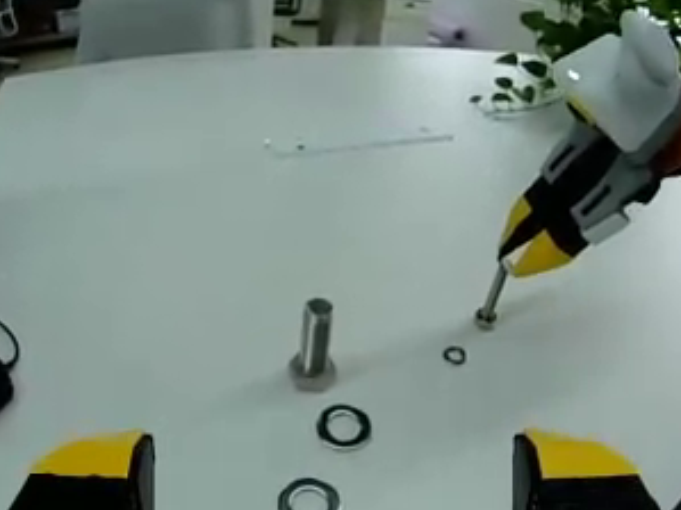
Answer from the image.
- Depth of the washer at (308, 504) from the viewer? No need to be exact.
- Roughly 26 centimeters from the viewpoint.
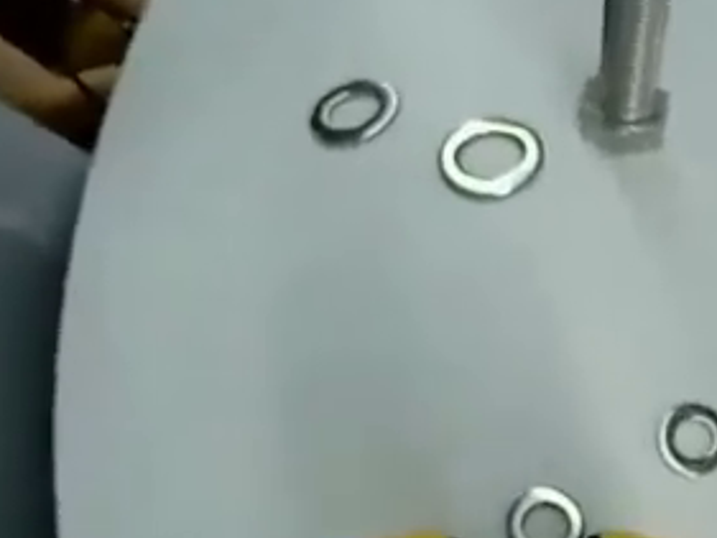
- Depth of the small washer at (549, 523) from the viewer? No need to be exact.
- Roughly 12 centimeters from the viewpoint.
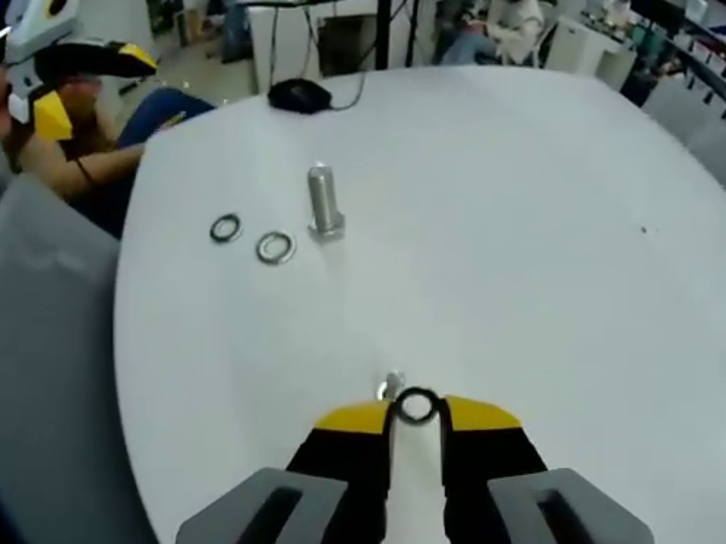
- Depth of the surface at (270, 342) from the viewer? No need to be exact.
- Roughly 22 centimeters from the viewpoint.
